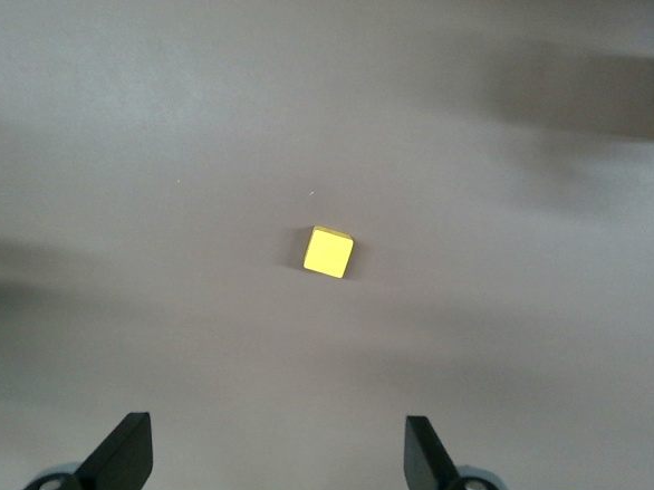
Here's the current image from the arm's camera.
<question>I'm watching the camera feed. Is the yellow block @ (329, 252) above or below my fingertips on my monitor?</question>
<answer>Above.</answer>
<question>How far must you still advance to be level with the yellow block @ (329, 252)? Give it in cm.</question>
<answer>37.0 centimeters.</answer>
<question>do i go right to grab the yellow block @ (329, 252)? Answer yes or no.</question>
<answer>Yes.</answer>
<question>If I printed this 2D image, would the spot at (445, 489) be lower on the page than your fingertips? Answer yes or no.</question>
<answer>Yes.</answer>
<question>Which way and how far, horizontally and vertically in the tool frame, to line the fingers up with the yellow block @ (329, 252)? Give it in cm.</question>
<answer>Right 3.7 centimeters, then up 3.8 centimeters.</answer>
